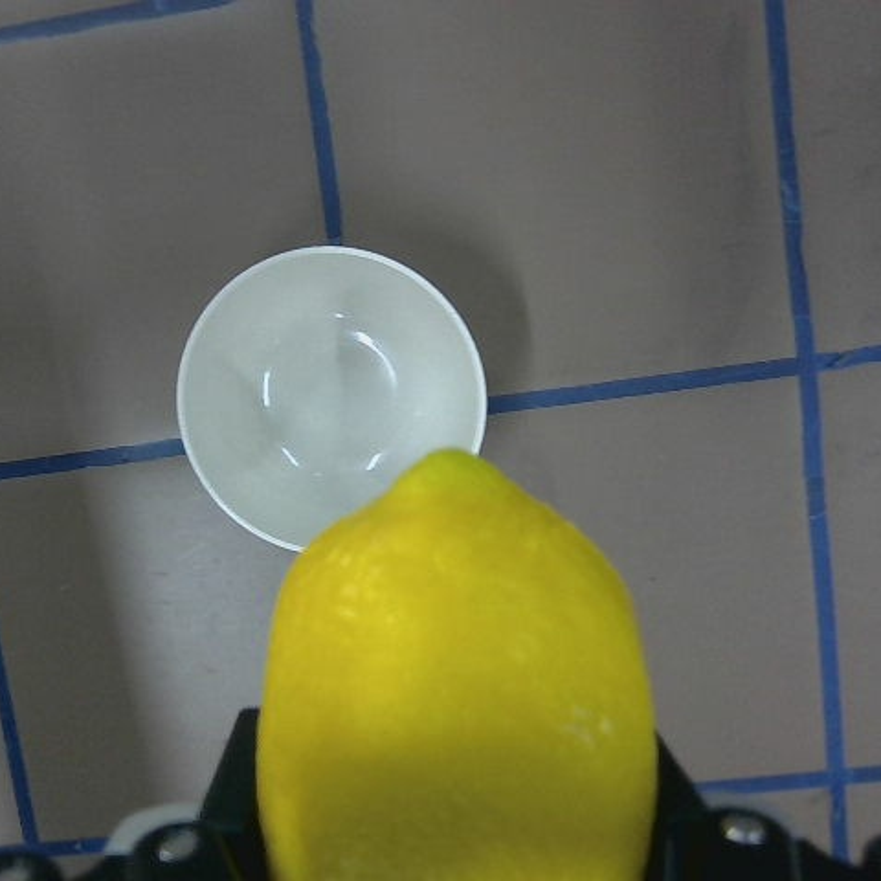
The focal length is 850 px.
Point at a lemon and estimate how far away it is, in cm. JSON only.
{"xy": [456, 724], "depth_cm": 11.7}
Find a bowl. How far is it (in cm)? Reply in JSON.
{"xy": [329, 368], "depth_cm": 47.7}
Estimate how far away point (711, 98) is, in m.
0.45
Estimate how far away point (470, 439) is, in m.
0.41
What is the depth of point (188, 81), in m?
0.47
